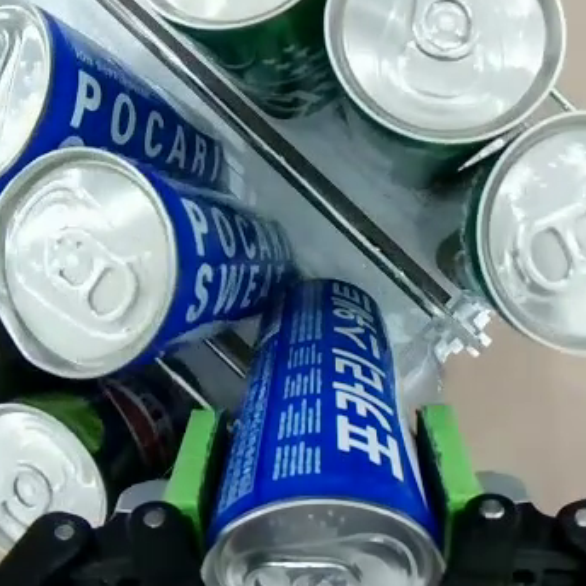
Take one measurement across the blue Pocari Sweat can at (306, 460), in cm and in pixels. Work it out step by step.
Real size ~ 4.2 cm
Edge pixels: (225, 460), (419, 460)
Apparent size = 419 - 225 = 194 px
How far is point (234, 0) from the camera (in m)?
0.129
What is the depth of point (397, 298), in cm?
26.1
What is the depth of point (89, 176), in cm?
11.2
